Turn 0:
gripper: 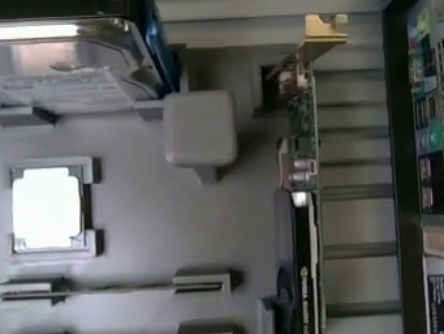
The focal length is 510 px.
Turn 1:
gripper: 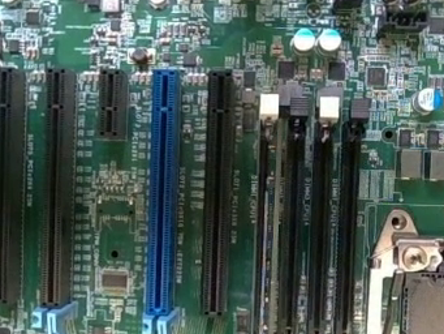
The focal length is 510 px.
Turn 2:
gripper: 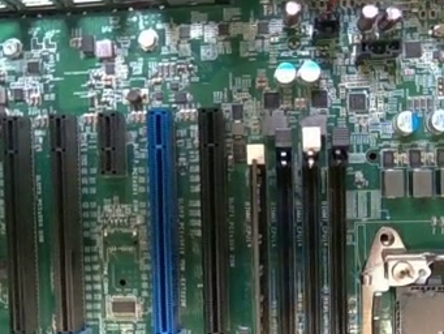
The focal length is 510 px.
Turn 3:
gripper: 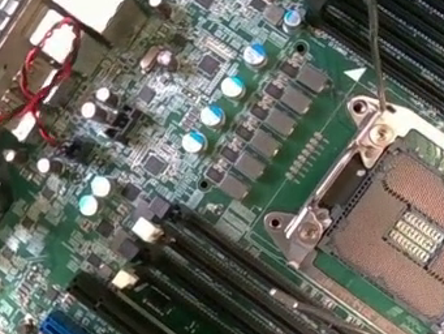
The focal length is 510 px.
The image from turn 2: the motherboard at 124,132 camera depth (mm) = 212
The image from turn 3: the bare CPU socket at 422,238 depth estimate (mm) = 198
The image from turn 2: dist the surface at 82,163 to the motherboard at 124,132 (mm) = 23
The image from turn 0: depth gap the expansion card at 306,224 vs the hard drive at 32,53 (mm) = 46
